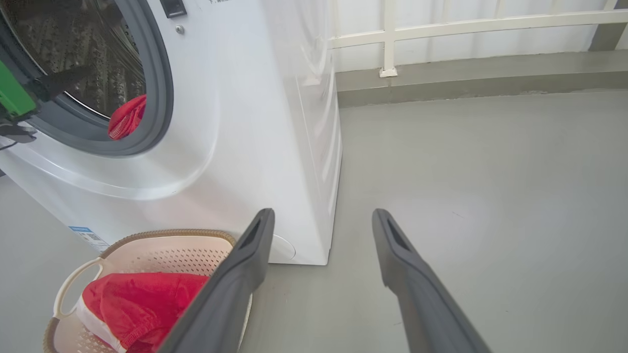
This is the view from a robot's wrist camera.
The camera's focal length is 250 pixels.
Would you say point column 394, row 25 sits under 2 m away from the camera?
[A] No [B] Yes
B
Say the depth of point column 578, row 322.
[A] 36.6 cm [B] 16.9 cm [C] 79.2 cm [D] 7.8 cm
A
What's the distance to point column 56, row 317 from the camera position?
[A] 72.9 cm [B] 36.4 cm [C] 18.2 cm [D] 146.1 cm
B
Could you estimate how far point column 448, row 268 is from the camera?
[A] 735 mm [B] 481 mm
B
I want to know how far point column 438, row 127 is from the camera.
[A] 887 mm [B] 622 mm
A
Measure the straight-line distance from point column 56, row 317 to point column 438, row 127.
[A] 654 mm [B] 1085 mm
B
